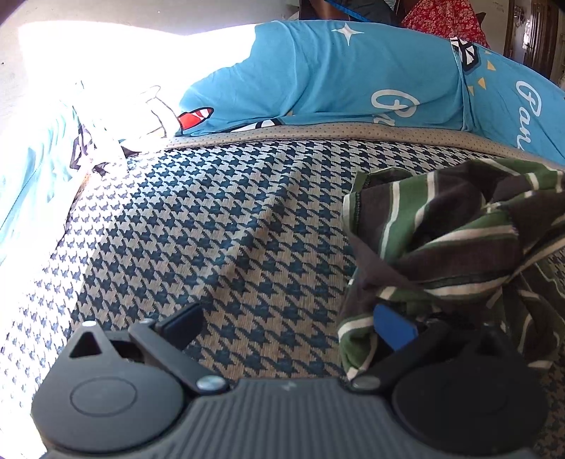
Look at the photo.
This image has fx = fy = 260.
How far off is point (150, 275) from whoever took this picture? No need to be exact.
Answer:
About 9 inches
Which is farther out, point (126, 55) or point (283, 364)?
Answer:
Point (126, 55)
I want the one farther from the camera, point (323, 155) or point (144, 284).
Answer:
Point (323, 155)
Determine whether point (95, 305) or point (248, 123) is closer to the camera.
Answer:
Point (95, 305)
